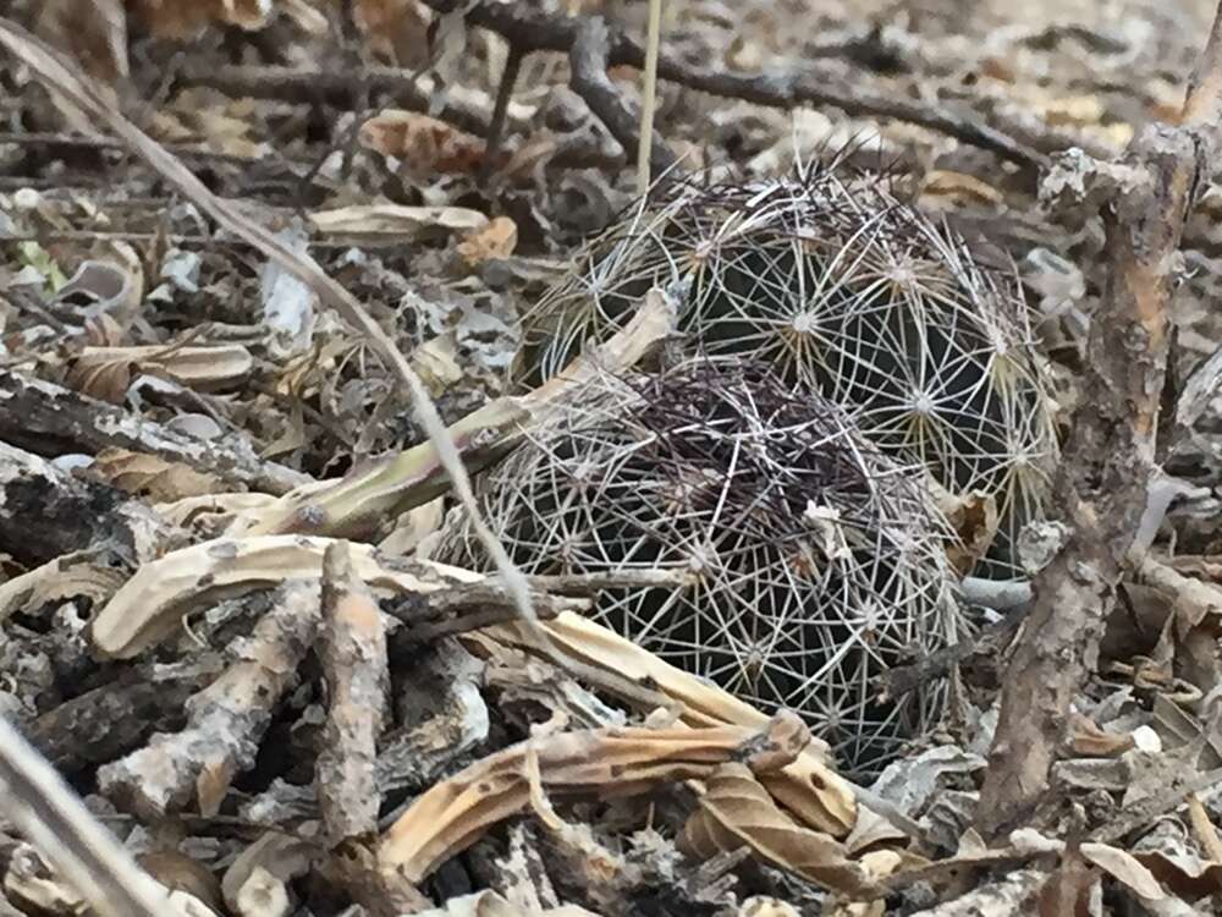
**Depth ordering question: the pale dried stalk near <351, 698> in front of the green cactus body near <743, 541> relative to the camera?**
Yes

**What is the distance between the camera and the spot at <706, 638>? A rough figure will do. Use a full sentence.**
As far as I can tell, the spot at <706, 638> is 31 centimetres from the camera.

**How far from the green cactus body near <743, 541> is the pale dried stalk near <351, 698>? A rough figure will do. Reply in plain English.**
Straight-line distance, the pale dried stalk near <351, 698> to the green cactus body near <743, 541>: 6 centimetres.

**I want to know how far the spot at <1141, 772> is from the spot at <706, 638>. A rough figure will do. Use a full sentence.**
The segment joining the spot at <1141, 772> and the spot at <706, 638> has a length of 5 centimetres.

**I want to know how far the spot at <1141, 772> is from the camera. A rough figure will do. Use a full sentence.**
The depth at the spot at <1141, 772> is 28 centimetres.

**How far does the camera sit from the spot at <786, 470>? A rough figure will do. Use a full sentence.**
From the viewpoint of this photo, the spot at <786, 470> is 31 centimetres away.

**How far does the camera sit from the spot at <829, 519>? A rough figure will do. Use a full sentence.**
Relative to the camera, the spot at <829, 519> sits at a depth of 30 centimetres.

